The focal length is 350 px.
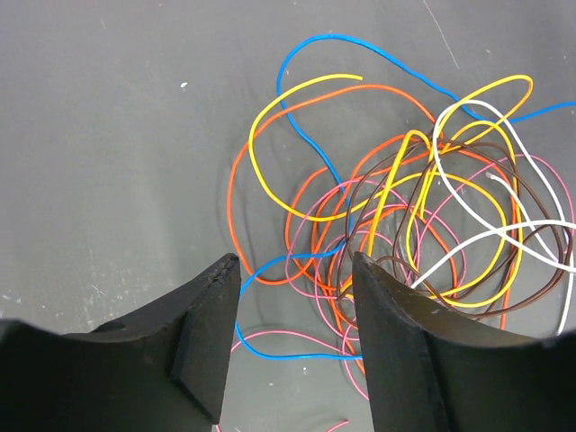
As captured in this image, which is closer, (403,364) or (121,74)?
(403,364)

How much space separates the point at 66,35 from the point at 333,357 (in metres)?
0.245

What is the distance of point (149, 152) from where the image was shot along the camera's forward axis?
206mm

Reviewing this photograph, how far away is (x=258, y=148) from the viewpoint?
212mm

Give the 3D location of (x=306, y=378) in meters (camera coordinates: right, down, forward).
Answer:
(0.008, 0.096, 0.208)

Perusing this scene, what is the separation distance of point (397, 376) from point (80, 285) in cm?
18.7

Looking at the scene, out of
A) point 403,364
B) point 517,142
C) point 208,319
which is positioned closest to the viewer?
point 403,364

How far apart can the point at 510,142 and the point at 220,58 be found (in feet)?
0.638

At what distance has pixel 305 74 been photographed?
0.218 metres

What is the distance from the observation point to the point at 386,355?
88 mm

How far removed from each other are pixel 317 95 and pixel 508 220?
5.78 inches

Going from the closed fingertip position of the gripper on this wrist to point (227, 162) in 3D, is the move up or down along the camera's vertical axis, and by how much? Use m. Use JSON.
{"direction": "up", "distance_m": 0.051}

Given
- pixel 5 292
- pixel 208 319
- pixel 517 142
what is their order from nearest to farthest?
1. pixel 208 319
2. pixel 5 292
3. pixel 517 142

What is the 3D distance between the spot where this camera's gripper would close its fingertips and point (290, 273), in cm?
6.3

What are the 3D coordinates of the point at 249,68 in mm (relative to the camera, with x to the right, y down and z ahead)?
(-26, -91, 215)

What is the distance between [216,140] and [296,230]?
0.236ft

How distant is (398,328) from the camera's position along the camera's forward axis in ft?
0.256

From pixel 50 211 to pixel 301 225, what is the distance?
5.66 inches

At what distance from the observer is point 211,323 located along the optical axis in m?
0.098

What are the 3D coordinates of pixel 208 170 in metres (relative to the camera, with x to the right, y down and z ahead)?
(-0.050, -0.027, 0.209)

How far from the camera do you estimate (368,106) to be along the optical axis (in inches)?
8.69

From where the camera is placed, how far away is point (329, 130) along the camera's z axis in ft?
0.713

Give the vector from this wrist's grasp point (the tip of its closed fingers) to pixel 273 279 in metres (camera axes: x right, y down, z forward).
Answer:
(-0.013, 0.018, 0.060)

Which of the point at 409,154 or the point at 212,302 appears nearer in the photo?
the point at 212,302

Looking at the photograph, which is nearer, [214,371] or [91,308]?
[214,371]

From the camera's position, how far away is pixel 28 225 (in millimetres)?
197

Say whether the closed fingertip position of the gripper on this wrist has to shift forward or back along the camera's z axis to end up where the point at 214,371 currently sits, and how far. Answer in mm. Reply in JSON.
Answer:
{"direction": "back", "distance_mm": 47}
